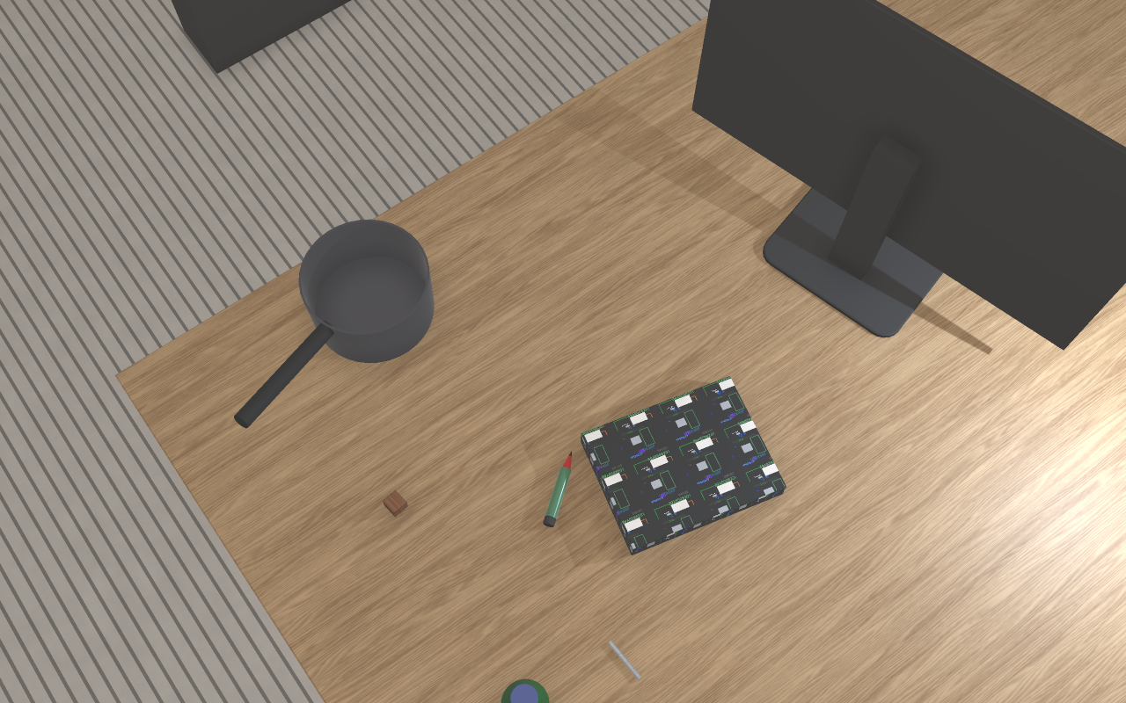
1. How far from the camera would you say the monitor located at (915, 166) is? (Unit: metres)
About 1.43m.
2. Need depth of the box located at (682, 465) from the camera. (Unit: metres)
The box located at (682, 465) sits about 1.53m away.
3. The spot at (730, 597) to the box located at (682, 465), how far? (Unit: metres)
Around 0.17m, point to point.
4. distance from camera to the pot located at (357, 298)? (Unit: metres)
The camera is 1.66m from the pot located at (357, 298).
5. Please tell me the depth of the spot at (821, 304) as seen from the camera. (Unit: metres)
It's about 1.67m away.
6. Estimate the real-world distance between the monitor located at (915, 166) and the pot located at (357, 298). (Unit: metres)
About 0.75m, straight-line.
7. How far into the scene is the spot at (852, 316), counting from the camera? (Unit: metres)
Estimated at 1.65m.
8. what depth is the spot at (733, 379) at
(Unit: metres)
It's about 1.62m away.
